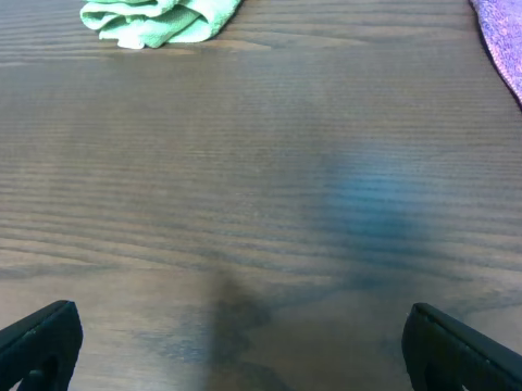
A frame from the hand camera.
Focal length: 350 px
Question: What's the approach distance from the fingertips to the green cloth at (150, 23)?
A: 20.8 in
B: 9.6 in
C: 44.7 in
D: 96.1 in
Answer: B

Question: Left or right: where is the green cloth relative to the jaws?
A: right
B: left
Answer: B

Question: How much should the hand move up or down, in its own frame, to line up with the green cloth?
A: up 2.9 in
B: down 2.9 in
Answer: A

